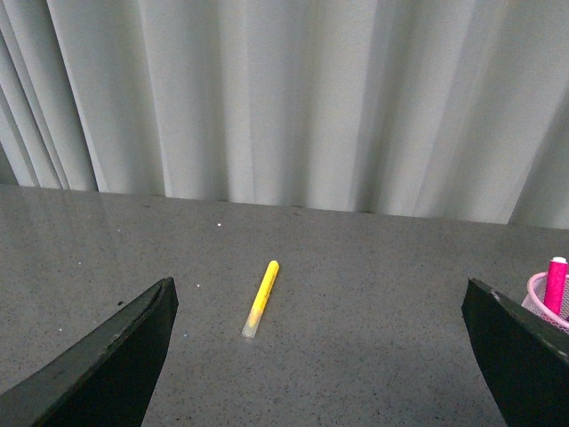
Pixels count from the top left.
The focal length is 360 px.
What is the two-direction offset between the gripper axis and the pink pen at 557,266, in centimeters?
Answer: 28.3 centimeters to the right; 16.2 centimeters down
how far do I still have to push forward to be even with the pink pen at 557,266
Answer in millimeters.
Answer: 221 millimeters
